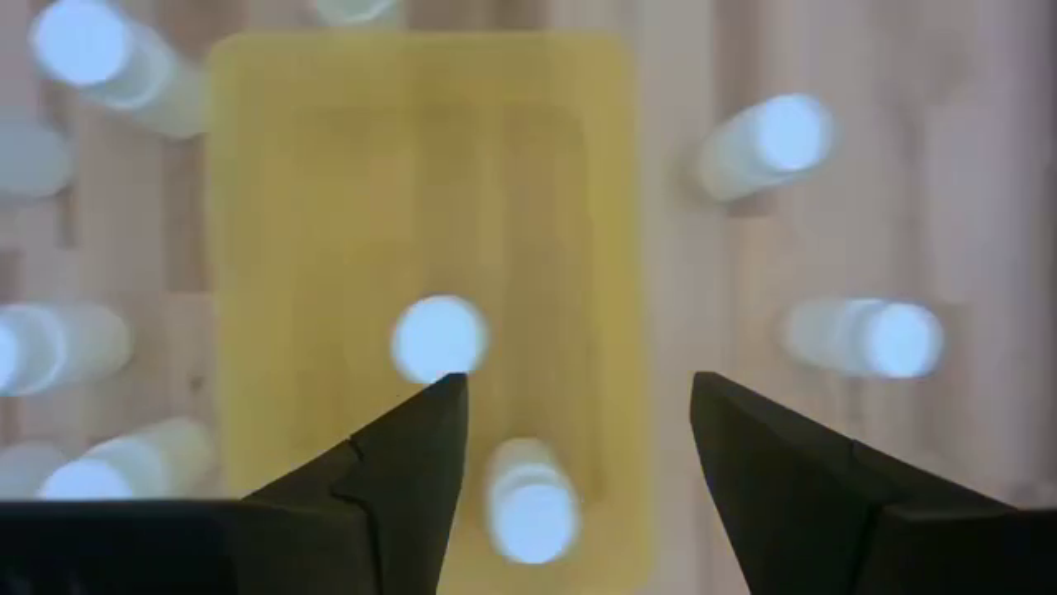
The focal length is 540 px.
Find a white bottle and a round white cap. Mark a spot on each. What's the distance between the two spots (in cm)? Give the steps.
White bottle: pixel (768, 146), depth: about 24.2 cm
Round white cap: pixel (795, 123), depth: about 24.3 cm
Difference in the image plane: about 1.7 cm
Depth difference = 24.3 - 24.2 = 0.1 cm
Straight-line distance = sqrt(difference in the image plane^2 + depth difference^2) = sqrt(1.7^2 + 0.1^2) = 1.7 cm
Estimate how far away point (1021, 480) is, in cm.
33.1
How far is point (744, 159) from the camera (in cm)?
25.5
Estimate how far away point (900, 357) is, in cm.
24.8
